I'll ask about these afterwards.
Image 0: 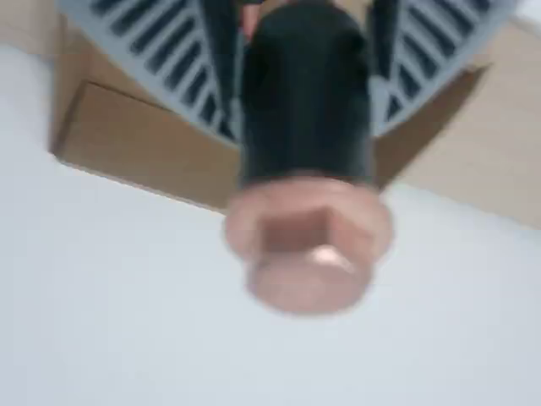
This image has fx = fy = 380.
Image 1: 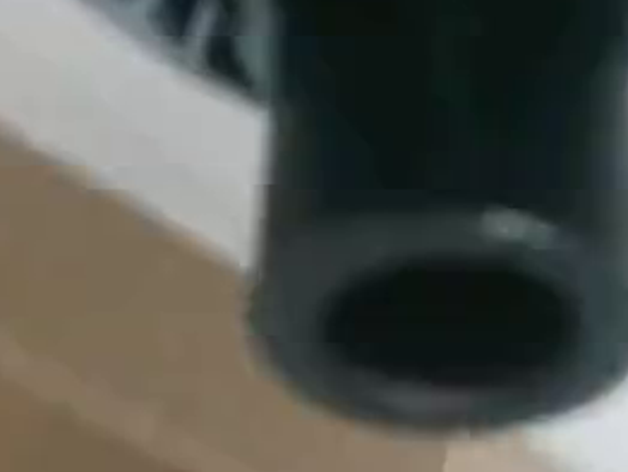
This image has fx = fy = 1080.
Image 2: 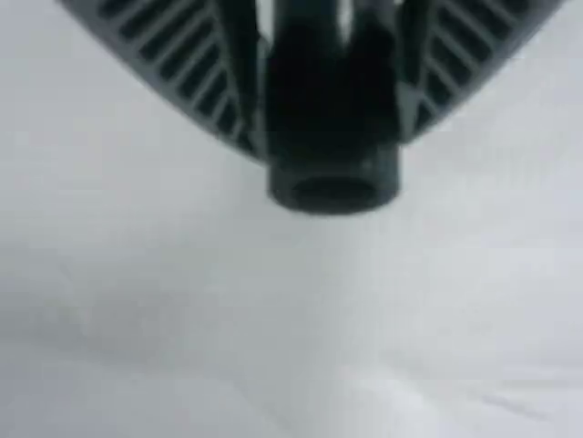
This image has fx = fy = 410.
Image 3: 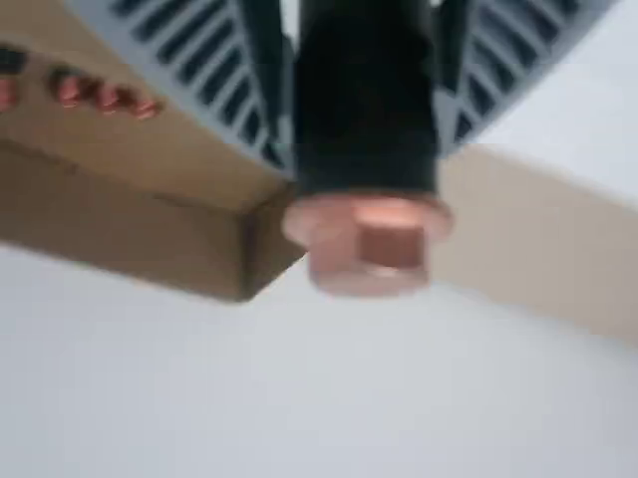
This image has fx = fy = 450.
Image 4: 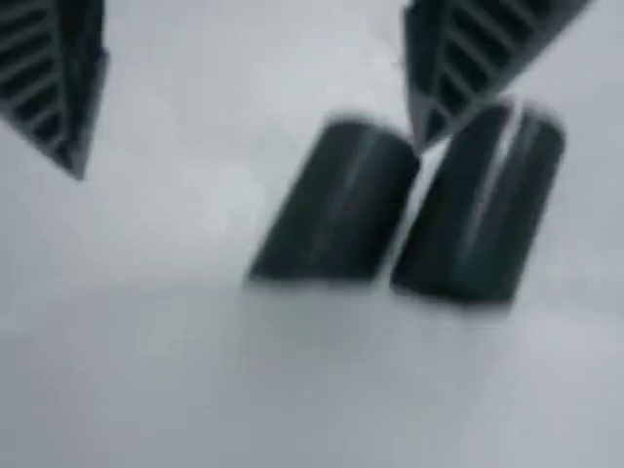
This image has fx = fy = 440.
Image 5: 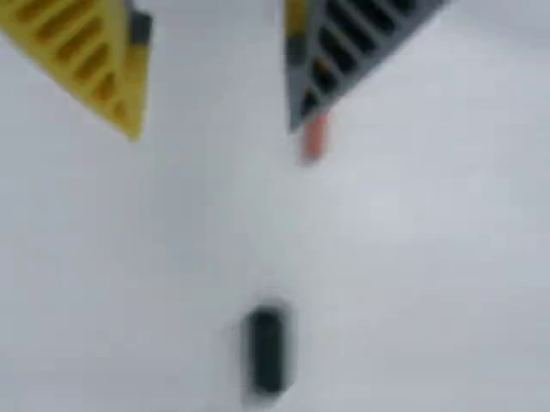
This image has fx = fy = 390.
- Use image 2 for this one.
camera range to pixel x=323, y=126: 8.2 centimetres.
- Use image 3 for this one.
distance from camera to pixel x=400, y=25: 10.8 centimetres.
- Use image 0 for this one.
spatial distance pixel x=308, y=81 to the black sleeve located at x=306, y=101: 0.7 centimetres.
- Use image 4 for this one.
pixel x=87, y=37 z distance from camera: 8.0 centimetres.
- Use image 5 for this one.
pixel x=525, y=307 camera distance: 24.4 centimetres.
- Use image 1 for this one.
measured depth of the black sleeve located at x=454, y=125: 8.5 centimetres.
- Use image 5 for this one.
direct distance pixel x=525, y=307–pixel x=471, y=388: 6.1 centimetres.
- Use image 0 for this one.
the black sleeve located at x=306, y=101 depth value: 10.2 centimetres.
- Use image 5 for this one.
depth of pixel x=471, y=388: 23.4 centimetres.
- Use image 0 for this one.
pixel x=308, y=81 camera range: 10.4 centimetres.
